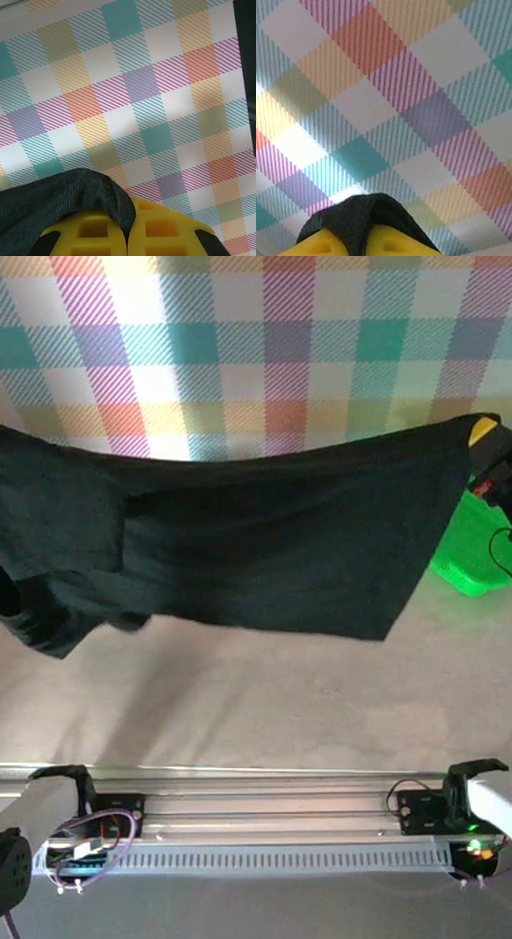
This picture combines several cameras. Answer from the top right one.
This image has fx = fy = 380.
Find the depth of the spot at pixel (x=363, y=149). Reply in plain English. Depth: 719 mm.
please estimate depth for the spot at pixel (x=332, y=252)
Reply in plain English. The spot at pixel (x=332, y=252) sits about 78 mm away.
Calculate the distance from the spot at pixel (x=332, y=58) to the spot at pixel (x=332, y=252). Reply in plain English. Just about 561 mm.
Distance of the spot at pixel (x=267, y=84) from the lens? Reply in plain English. 674 mm, roughly.
How far is the spot at pixel (x=510, y=175) from the spot at pixel (x=363, y=149)? Reply in plain English. ~262 mm
distance camera the spot at pixel (x=332, y=58)
Reply in plain English. Estimated at 617 mm.
How far back from the lens is the spot at pixel (x=347, y=121)? Reply in plain English. About 687 mm from the camera.
